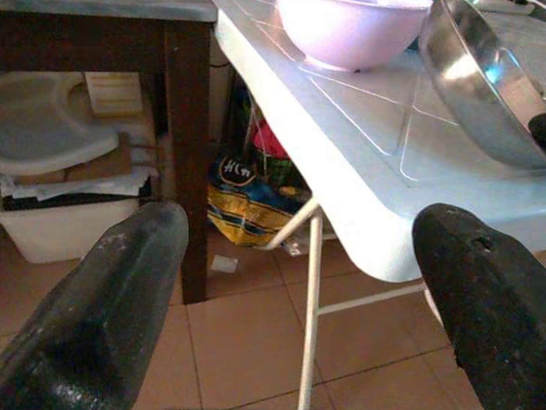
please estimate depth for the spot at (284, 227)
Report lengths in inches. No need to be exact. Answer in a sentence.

It's 32 inches away.

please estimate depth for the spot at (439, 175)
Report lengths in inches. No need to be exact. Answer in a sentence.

It's 9 inches away.

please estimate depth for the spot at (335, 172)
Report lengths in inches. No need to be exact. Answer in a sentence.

It's 9 inches away.

